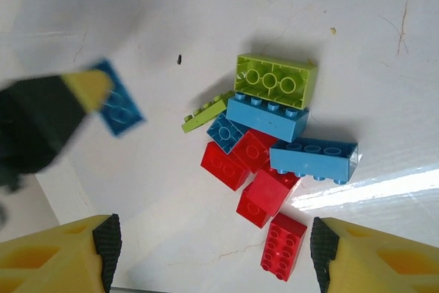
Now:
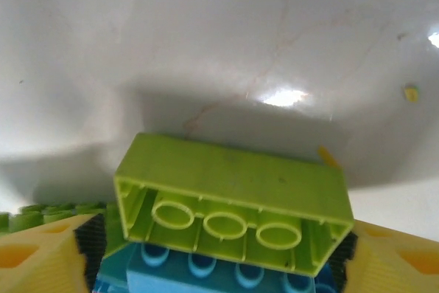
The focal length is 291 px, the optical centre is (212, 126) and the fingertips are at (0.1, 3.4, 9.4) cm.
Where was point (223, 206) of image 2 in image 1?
[267, 68]
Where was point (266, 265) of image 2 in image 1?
[282, 103]
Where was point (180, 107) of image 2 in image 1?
[260, 44]
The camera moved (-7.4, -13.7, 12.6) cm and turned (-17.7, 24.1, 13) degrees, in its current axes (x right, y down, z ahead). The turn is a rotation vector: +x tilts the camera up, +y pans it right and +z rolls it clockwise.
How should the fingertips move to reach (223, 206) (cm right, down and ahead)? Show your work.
In image 1: (267, 68)
Lens distortion: small
Corrected for the turn = (267, 68) rotated by (17.7, -24.1, -13) degrees = (113, -36)
Disparity in y = -36 − 206 = -242 px
Pixels from centre = -36 − 126 = -162 px
Depth = (focal length × move down − pixels from centre × move ahead) / disparity = (291 × (-13.7) − (-162) × 12.6) / (-242) = (-3986.7 − (-2041.2)) / (-242) = -1945.5 / (-242) = 8.0 cm
Right of the camera = (x − centre x) × depth / focal length = (223 − 212) × 8.0 / 291 = 0.3 cm
Down from the camera = (y − centre y) × depth / focal length = (206 − 126) × 8.0 / 291 = 2.2 cm
From the fingertips = (right, down, depth) − fingertips = (0.3, 2.2, 8.0) − (0.1, 3.4, 9.4) = (0.2, -1.2, -1.4) cm
Between the fingers? maybe
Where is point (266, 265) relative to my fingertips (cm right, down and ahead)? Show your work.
In image 1: (282, 103)
Lens distortion: small
Corrected for the turn = (282, 103) rotated by (17.7, -24.1, -13) degrees = (140, 5)
Disparity in y = 5 − 265 = -260 px
Pixels from centre = 5 − 126 = -121 px
Depth = (focal length × move down − pixels from centre × move ahead) / disparity = (291 × (-13.7) − (-121) × 12.6) / (-260) = (-3986.7 − (-1524.6)) / (-260) = -2462.1 / (-260) = 9.5 cm
Right of the camera = (x − centre x) × depth / focal length = (266 − 212) × 9.5 / 291 = 1.8 cm
Down from the camera = (y − centre y) × depth / focal length = (265 − 126) × 9.5 / 291 = 4.5 cm
From the fingertips = (right, down, depth) − fingertips = (1.8, 4.5, 9.5) − (0.1, 3.4, 9.4) = (1.7, 1.1, 0.1) cm
Between the fingers? maybe
